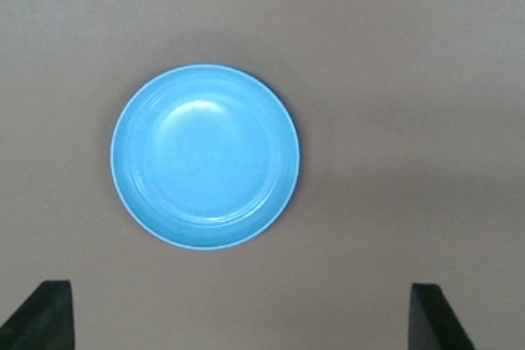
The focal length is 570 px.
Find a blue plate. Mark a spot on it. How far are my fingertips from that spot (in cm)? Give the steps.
Where the fingertips would meet: pixel (241, 315), depth ≈ 16.4 cm
Blue plate: pixel (205, 138), depth ≈ 62.3 cm
Forward = object depth - fingertip depth = 62.3 - 16.4 = 45.9 cm
Right of the fingertips ≈ -6.8 cm
Down from the fingertips ≈ -2.0 cm
Straight-line distance = √(forward² + right² + down²) = √(45.9² + (-6.8)² + (-2.0)²) = 46.4 cm
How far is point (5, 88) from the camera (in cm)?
61.3
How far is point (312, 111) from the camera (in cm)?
62.9
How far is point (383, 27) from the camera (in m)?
0.62
